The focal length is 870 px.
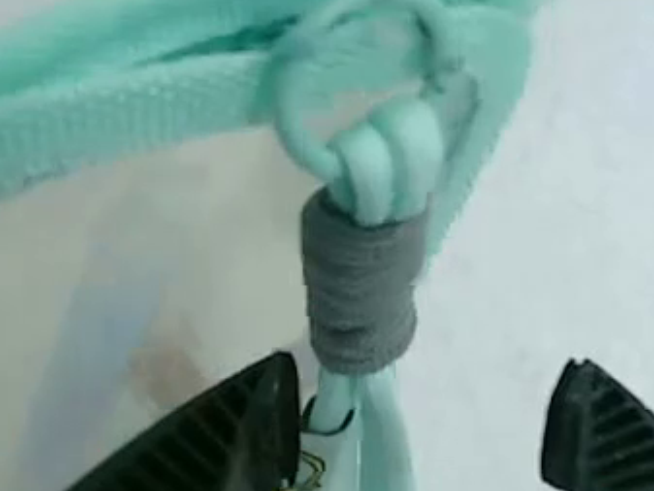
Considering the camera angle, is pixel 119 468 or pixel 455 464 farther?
pixel 455 464

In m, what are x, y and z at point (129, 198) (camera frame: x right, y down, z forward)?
(-0.070, -0.017, 0.314)

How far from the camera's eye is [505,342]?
30.6 centimetres

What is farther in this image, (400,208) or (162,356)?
(162,356)

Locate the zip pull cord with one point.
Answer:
(373, 158)

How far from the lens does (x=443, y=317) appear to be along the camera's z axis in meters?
0.31

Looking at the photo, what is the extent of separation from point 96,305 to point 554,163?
18.1 centimetres

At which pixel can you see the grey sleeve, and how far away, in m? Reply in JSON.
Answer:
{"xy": [358, 297], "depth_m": 0.123}

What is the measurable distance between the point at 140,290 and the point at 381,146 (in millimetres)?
206

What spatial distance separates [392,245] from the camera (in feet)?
0.38

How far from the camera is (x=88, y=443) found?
0.27 meters

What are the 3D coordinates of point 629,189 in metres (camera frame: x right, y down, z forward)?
(0.119, -0.022, 0.341)

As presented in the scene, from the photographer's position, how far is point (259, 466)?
4.86 inches

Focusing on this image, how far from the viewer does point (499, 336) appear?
307 mm

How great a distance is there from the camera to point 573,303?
0.32 meters

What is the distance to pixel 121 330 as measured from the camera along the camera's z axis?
292 millimetres

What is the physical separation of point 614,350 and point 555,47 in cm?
13.5

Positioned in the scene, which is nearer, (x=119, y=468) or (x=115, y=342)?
(x=119, y=468)

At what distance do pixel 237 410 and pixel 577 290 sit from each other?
22.1cm
